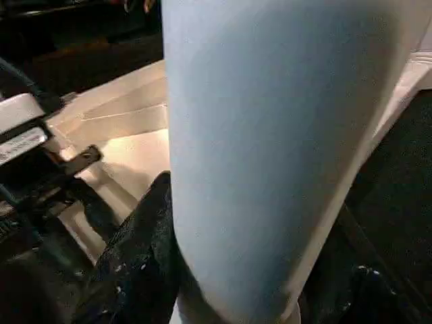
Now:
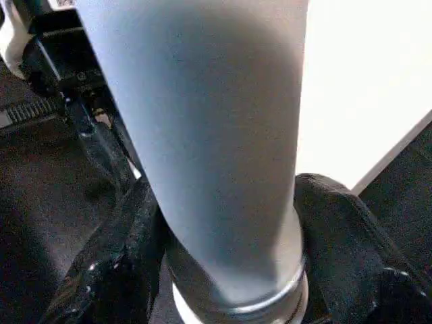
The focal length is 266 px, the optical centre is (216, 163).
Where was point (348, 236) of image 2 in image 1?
on the gripper
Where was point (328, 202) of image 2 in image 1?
on the gripper
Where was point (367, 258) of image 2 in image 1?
on the gripper
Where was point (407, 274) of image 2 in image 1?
on the gripper
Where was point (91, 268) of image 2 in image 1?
on the gripper
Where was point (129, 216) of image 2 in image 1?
on the gripper
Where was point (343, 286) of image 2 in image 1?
on the gripper
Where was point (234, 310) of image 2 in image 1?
out of view
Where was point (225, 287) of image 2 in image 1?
out of view
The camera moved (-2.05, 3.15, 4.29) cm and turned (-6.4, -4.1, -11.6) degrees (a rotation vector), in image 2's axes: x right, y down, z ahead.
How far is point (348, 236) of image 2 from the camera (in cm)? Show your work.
In image 1: it moves with the camera, so can't triangulate
Depth ~ 6.9 cm
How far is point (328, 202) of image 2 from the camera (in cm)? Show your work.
In image 1: it moves with the camera, so can't triangulate
Depth ~ 7.8 cm
